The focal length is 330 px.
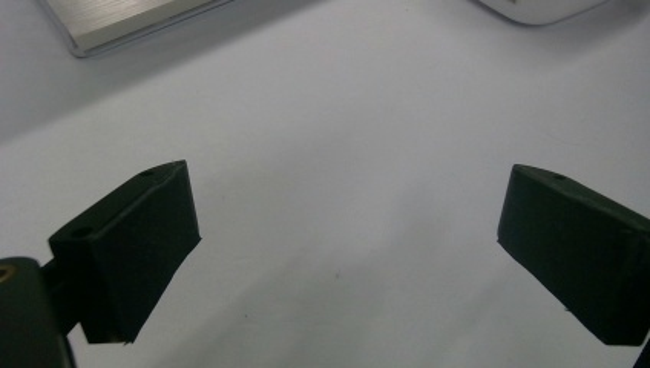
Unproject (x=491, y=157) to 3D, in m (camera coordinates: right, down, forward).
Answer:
(0.085, -0.014, 0.169)

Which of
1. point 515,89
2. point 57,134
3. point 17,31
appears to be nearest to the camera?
point 57,134

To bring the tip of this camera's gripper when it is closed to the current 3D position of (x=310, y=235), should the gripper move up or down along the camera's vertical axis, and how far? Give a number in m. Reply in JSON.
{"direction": "down", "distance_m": 0.020}

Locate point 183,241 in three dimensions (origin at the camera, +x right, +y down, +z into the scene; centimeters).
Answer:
(-3.7, 1.5, 8.5)

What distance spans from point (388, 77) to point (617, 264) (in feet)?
0.53

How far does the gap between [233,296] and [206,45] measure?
0.557 feet

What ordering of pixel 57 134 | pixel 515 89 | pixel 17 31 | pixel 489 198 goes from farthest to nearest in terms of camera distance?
pixel 17 31 > pixel 515 89 > pixel 57 134 > pixel 489 198

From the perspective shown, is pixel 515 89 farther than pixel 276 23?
No

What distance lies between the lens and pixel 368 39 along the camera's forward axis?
0.742 ft

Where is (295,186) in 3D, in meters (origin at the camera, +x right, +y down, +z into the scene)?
(-0.014, 0.001, 0.158)

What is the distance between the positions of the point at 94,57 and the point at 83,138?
72 mm

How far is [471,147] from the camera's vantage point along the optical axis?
0.17m

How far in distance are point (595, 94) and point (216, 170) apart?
222 mm

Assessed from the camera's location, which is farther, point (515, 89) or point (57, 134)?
point (515, 89)

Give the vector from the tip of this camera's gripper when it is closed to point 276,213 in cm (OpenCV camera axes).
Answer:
(-3.2, 1.1, 3.8)

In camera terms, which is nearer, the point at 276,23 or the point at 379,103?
the point at 379,103

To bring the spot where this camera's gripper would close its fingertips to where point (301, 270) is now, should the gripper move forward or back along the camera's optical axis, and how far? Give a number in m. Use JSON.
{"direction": "forward", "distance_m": 0.024}

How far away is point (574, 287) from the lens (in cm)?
7.3

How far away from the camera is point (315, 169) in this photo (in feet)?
0.54

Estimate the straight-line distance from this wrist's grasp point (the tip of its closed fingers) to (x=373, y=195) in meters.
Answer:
0.05

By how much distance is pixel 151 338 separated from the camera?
120mm

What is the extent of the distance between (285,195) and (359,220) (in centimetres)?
3.6

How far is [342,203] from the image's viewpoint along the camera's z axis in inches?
6.03

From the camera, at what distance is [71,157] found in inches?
6.60

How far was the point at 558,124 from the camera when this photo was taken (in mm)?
183

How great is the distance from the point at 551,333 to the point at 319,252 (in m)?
0.09

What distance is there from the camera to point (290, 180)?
6.31 inches
